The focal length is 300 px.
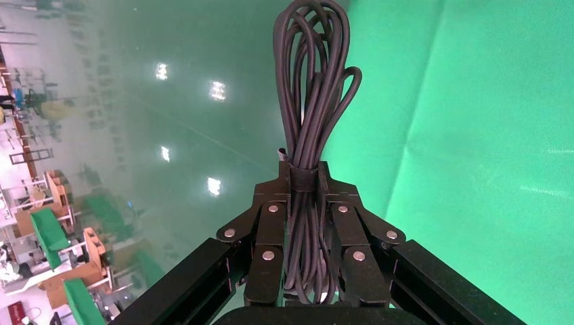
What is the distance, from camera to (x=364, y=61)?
36.5cm

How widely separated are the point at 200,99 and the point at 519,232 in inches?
21.94

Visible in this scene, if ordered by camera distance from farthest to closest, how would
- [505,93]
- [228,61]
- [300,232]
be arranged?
[228,61], [505,93], [300,232]

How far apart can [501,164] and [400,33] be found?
0.177 meters

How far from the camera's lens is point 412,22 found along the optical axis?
32.0 cm

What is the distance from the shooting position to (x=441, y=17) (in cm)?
30.1

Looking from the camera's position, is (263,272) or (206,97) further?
(206,97)

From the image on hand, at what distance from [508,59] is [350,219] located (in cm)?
27.4

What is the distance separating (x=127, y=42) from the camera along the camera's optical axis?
747mm

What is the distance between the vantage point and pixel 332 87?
0.145 meters

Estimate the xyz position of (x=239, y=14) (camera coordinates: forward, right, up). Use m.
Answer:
(0.473, -0.077, 0.244)

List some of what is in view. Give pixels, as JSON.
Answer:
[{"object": "data cable", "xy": [313, 88]}]

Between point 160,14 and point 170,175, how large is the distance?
15.22 inches

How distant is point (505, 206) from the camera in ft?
1.015

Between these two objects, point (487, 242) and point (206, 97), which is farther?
point (206, 97)

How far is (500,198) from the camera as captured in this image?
12.22 inches

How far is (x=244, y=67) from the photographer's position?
0.498 m

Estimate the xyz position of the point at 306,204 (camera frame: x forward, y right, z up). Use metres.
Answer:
(0.158, 0.010, -0.021)
